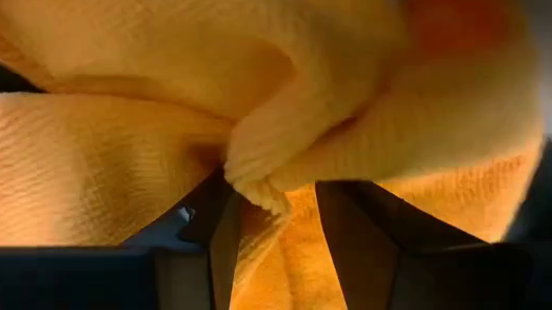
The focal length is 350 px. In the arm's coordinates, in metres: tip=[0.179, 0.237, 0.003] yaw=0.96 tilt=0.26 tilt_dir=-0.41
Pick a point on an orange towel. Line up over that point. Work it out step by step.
Orange towel: at (258, 175)
Going straight down, the gripper lands at: (288, 177)
Gap right in the image: about -0.010 m
Gap up in the image: about 0.018 m
Image right, in the arm's axes = (cos(yaw), sin(yaw)) = (cos(0.96), sin(0.96)) = (0.574, 0.819)
Image up, in the arm's axes = (-sin(yaw), cos(yaw)) = (-0.819, 0.574)
Move = gap right * image right + gap up * image up = -0.010 * (0.574, 0.819) + 0.018 * (-0.819, 0.574) = (-0.020, 0.002) m
Target = tip + move = (0.179, 0.237) + (-0.020, 0.002) = (0.159, 0.239) m
Distance to move = sqrt((-0.020)^2 + 0.002^2) = 0.02010 m
Lined up to begin with (within 0.02 m)? 0.02010 >= 0.02, so no
